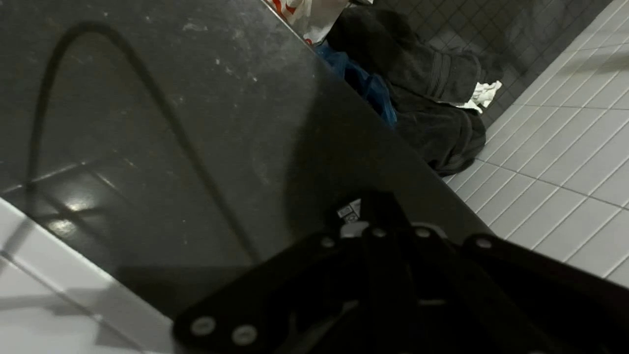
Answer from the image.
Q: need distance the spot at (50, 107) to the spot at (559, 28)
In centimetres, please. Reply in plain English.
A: Looks like 146.5 cm.
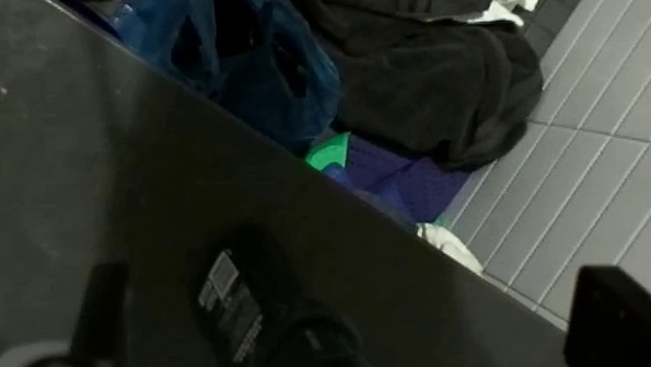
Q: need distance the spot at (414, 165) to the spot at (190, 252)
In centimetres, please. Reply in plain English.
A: Looks like 101.1 cm.
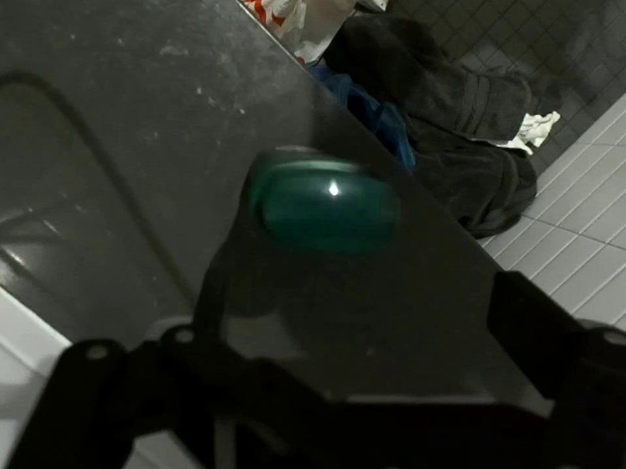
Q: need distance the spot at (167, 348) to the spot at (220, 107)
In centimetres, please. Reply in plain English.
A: Looks like 17.7 cm.
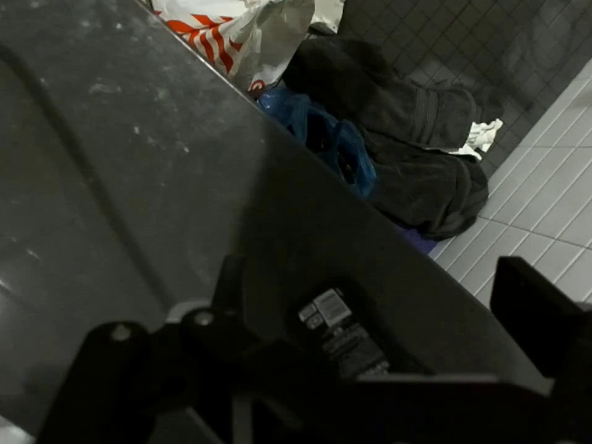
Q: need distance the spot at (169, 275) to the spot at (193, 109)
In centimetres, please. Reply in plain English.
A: Looks like 8.6 cm.
